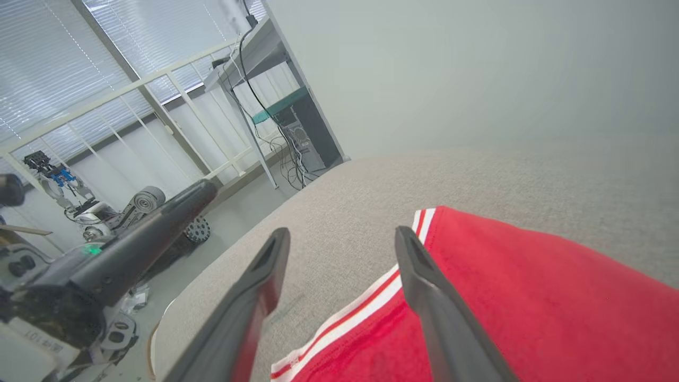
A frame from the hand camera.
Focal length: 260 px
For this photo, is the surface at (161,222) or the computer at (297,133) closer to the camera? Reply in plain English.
In this photo, of the surface at (161,222) and the computer at (297,133), the one closer to the camera is the surface at (161,222).

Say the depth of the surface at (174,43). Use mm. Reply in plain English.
Along the camera's viewing axis, the surface at (174,43) is 1887 millimeters out.

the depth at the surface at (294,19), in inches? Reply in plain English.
The surface at (294,19) appears at a camera distance of 30.0 inches.

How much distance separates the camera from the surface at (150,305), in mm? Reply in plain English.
The z-distance from the camera to the surface at (150,305) is 1215 millimeters.

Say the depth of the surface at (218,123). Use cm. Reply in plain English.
The depth of the surface at (218,123) is 212.3 centimeters.

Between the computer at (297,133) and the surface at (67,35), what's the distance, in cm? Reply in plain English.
The direct distance between the computer at (297,133) and the surface at (67,35) works out to 167.2 centimeters.

